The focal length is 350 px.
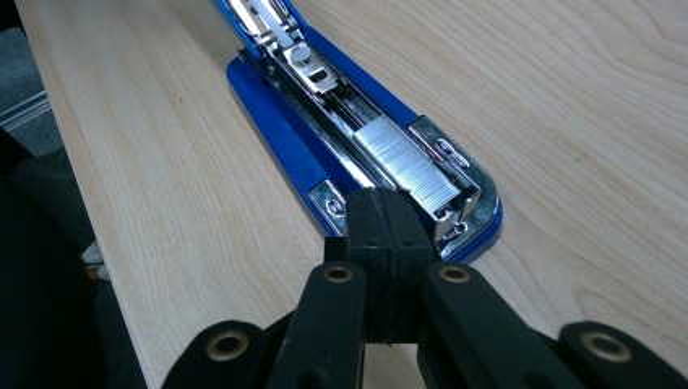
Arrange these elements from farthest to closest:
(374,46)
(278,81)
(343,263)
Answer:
1. (374,46)
2. (278,81)
3. (343,263)

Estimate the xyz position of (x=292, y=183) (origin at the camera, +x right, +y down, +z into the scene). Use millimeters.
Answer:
(-19, -4, 135)

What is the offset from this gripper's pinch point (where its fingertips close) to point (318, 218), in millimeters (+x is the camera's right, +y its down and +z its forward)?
(-17, 2, 12)

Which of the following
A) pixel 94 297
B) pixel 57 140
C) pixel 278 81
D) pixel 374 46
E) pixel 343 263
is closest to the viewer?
pixel 343 263

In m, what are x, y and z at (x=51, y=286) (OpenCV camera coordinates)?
(-0.153, 0.048, 0.183)

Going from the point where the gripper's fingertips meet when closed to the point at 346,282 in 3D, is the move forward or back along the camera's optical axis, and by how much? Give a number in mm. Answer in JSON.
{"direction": "back", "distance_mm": 44}

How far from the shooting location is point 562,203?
0.13 meters

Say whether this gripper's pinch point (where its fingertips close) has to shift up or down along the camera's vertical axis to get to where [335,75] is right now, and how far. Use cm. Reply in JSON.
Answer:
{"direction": "up", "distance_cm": 5.0}

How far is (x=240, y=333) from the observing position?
5.8 cm

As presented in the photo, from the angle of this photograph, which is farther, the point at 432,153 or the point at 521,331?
the point at 432,153

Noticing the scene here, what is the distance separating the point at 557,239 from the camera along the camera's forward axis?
122 millimetres

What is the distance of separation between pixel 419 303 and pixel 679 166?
0.12 metres

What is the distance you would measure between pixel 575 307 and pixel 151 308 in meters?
0.14

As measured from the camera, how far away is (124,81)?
7.22 inches

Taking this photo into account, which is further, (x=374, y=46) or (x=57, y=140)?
(x=57, y=140)

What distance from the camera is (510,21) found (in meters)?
0.17

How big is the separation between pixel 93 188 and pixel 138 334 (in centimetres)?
7.2

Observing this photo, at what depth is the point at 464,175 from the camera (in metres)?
0.11

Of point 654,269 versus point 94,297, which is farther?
point 94,297

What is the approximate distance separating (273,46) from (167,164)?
0.07 metres

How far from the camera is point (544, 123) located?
5.62 inches

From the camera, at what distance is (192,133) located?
0.16 metres

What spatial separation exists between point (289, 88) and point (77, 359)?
0.17 meters

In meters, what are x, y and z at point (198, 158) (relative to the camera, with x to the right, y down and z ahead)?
(-0.064, -0.016, 0.156)

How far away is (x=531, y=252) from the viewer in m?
0.12

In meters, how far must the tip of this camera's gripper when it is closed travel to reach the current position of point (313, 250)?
0.03

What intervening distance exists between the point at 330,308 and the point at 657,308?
0.11 m
